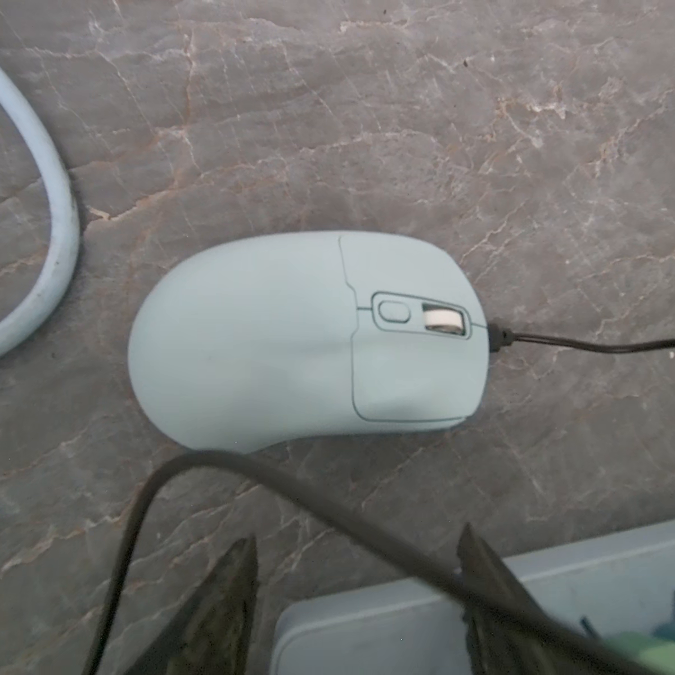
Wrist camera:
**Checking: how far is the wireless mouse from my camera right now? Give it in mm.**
94

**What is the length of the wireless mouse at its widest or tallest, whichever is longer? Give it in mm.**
107

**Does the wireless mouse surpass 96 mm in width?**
no

